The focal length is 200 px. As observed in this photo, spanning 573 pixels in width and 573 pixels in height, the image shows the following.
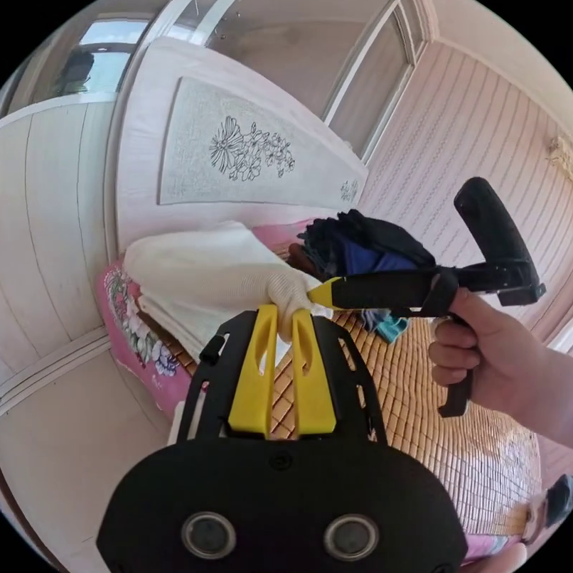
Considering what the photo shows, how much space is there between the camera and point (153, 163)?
40.1cm

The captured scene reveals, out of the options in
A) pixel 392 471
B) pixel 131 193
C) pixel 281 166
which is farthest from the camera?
pixel 281 166

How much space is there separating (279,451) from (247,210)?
83.3 centimetres

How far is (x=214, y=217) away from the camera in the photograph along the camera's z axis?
66.2 cm

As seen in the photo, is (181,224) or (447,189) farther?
(447,189)

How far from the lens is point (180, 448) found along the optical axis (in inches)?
1.66

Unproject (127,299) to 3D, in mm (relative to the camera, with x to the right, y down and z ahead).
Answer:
(-364, 22, 372)

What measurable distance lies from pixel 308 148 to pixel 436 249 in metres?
1.714

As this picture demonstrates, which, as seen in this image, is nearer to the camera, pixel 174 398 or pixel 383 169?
pixel 174 398

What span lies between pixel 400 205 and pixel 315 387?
229.3cm

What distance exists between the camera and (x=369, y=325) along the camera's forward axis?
0.545 metres

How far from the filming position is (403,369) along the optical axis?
0.513m

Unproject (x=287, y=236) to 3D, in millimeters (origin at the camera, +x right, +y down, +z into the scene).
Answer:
(5, -233, 917)

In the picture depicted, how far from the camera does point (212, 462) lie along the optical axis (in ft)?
0.130

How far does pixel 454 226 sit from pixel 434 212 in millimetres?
261

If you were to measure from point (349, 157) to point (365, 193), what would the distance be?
0.777 metres

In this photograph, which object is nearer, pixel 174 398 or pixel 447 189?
pixel 174 398

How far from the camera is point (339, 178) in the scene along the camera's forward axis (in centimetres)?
133.2

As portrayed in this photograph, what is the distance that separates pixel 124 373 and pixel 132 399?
0.132 metres

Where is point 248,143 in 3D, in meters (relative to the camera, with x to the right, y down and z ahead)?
(-0.133, -0.503, 0.600)

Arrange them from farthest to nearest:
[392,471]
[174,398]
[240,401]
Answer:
[174,398]
[240,401]
[392,471]

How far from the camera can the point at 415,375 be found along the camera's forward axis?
1.675ft

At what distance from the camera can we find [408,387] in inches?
18.17
